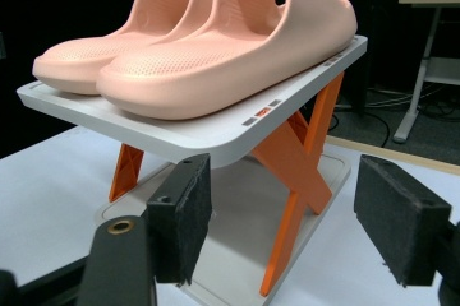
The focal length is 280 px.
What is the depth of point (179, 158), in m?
0.14
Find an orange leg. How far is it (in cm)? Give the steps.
Pixel: (132, 156)
Opposite edges: (116, 172), (137, 177)
Apparent size = sqrt((137 - 116)^2 + (177 - 172)^2) = 22 px
Real size ≈ 2.8 cm
Distance = focal length * real size / apparent size = 280 * 2.8 / 22 = 35.6 cm
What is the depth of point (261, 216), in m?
0.31
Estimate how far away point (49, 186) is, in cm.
41.0
